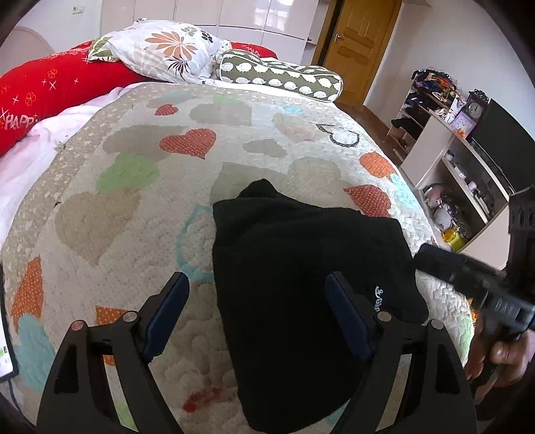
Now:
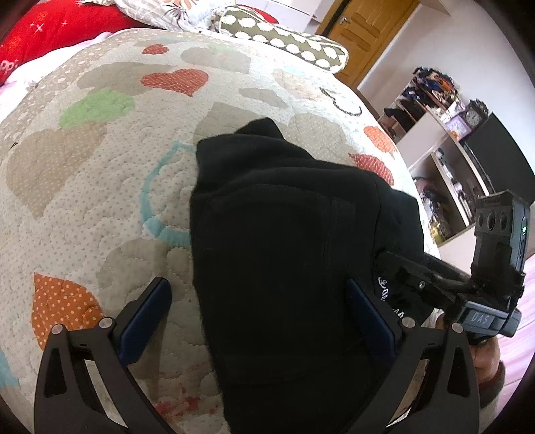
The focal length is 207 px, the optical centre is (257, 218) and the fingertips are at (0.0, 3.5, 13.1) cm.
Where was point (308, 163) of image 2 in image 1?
[299, 214]
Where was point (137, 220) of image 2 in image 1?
[175, 266]
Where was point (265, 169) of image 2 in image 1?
[266, 223]
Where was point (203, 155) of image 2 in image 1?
[217, 217]
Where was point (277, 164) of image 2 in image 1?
[274, 218]
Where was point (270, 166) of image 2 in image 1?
[269, 220]
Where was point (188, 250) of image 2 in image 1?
[212, 285]
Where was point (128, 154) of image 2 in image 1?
[161, 217]
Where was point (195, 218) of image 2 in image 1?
[217, 265]
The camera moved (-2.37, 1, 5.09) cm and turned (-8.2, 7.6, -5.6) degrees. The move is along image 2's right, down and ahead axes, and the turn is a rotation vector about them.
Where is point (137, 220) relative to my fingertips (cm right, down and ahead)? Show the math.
Same point in image 1: (175, 266)
Lens distortion: too large to triangulate
Depth by eye: about 11.6 cm
Right of the camera: about -7.6 cm
Down from the camera: about 0.1 cm
From the fingertips = (right, down, depth) - fingertips = (-7.6, 0.1, 11.6) - (0.0, 3.5, 13.1) = (-7.6, -3.4, -1.5) cm
Between the fingers? no
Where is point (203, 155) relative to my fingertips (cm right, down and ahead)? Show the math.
Same point in image 1: (217, 217)
Lens distortion: too large to triangulate
Depth by eye: about 13.4 cm
Right of the camera: about -3.7 cm
Down from the camera: about -4.4 cm
From the fingertips = (right, down, depth) - fingertips = (-3.7, -4.4, 13.4) - (0.0, 3.5, 13.1) = (-3.7, -7.9, 0.3) cm
Between the fingers? no
